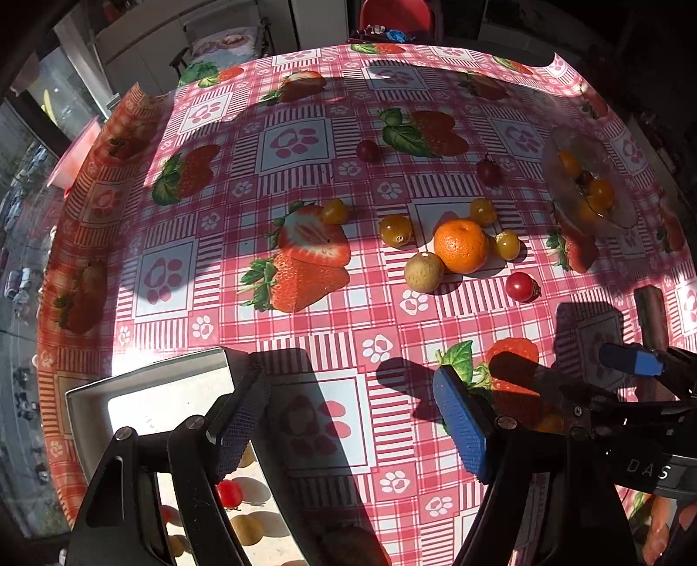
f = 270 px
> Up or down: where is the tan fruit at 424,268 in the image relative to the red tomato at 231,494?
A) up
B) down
A
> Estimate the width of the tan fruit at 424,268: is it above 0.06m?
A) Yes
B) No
B
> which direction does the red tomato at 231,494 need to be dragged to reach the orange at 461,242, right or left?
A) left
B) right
B
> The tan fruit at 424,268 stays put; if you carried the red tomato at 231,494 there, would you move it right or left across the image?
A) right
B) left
A
